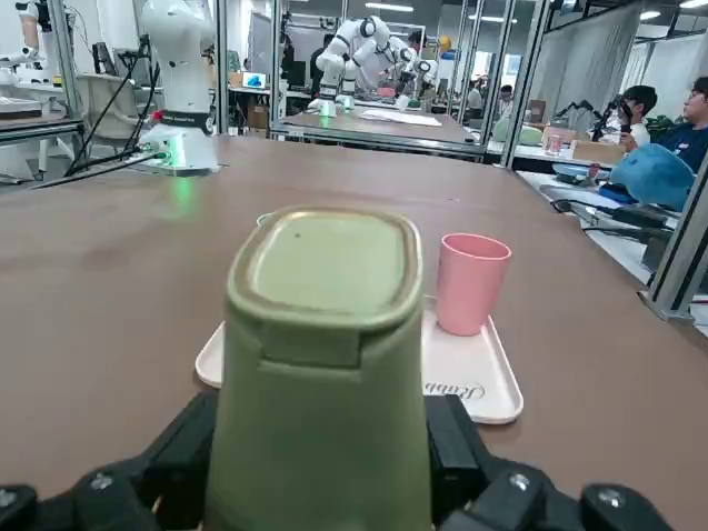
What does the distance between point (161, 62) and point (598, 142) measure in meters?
2.204

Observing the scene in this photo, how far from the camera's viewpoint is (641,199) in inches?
46.23

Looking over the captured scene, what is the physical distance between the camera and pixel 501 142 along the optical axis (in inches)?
101.70

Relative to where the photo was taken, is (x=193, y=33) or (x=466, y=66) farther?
(x=466, y=66)

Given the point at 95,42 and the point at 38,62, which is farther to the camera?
the point at 95,42

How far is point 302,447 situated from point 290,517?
0.063 ft

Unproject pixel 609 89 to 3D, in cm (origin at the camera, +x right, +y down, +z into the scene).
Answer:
(305.8, -210.9, 509.2)

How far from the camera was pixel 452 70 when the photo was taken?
16.459ft

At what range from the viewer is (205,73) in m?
1.094

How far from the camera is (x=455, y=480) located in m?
0.102

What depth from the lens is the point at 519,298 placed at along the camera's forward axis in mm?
614

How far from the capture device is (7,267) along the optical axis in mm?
557

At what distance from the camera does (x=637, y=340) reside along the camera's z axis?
0.530 meters

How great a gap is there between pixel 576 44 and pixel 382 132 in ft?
13.974

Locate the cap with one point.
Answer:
(330, 269)

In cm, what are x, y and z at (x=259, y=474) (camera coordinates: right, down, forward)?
(-2.1, 4.7, 9.6)

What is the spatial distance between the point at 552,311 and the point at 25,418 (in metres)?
0.587

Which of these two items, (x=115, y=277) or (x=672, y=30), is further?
(x=672, y=30)
